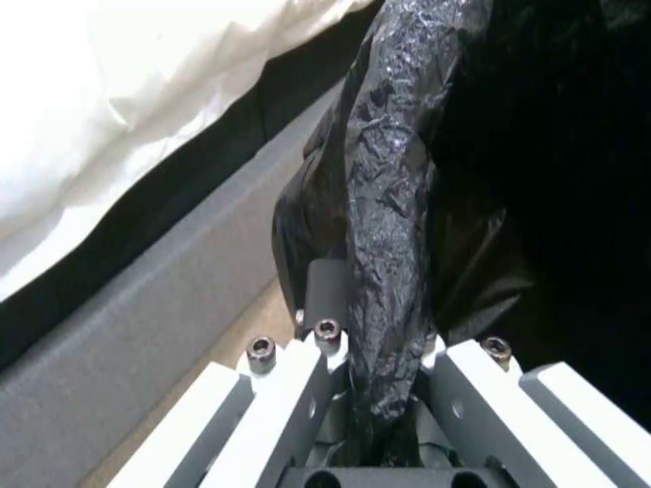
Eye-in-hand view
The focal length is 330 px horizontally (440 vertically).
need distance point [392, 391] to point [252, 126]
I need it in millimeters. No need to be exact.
It's about 475 millimetres.

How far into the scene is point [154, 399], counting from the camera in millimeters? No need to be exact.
Estimated at 474 millimetres.

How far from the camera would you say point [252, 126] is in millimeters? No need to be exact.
Maybe 515 millimetres.

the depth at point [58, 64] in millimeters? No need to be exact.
Close to 237 millimetres.

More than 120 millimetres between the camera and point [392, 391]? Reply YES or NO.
NO

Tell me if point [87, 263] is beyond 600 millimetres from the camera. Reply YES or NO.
NO

